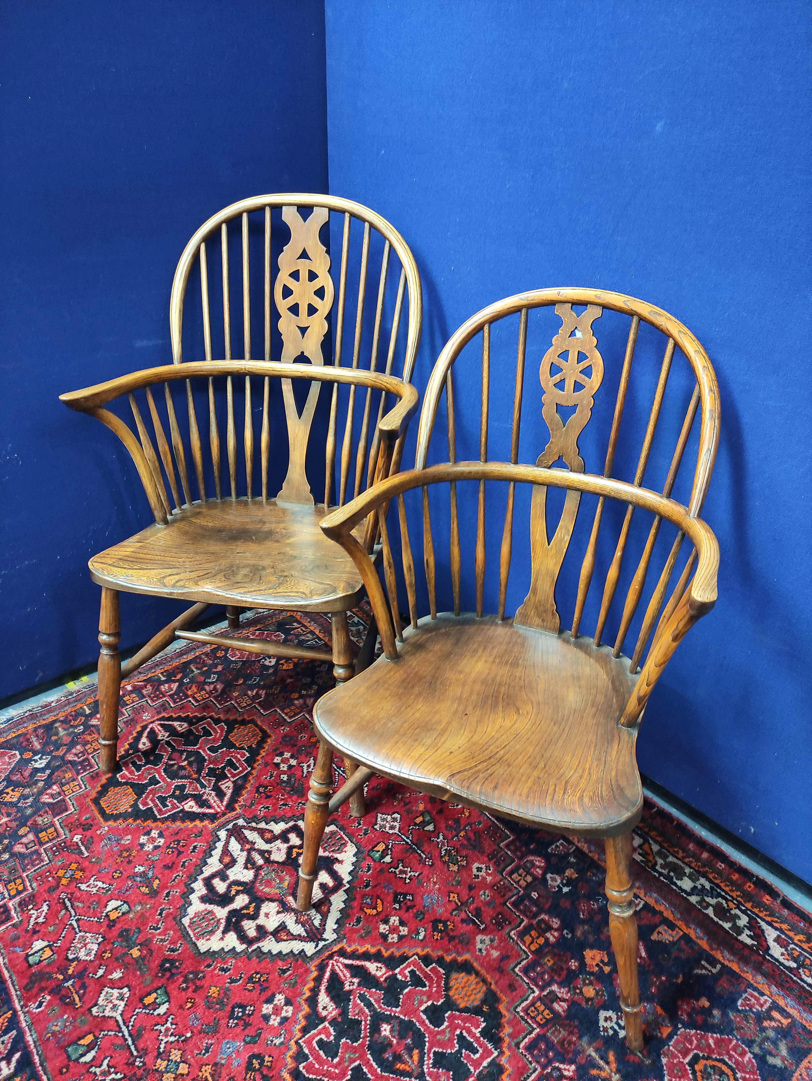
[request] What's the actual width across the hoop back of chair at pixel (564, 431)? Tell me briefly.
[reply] Something like 1.6ft.
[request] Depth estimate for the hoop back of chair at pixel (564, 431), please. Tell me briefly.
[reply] Roughly 4.8ft from the viewpoint.
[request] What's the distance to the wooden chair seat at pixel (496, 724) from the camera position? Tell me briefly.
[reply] Maybe 4.2ft.
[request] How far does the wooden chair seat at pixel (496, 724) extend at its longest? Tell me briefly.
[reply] Roughly 1.5ft at its longest.
